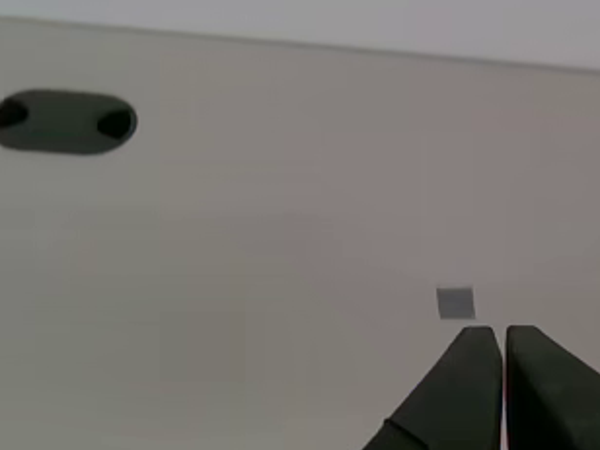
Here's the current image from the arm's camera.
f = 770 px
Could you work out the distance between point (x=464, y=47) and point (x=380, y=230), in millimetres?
179 mm
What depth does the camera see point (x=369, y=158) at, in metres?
0.541 m
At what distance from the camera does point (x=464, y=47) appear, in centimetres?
58.5 cm
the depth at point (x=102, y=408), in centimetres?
43.9 cm
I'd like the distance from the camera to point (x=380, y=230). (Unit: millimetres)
504 mm
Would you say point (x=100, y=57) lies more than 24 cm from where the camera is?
yes
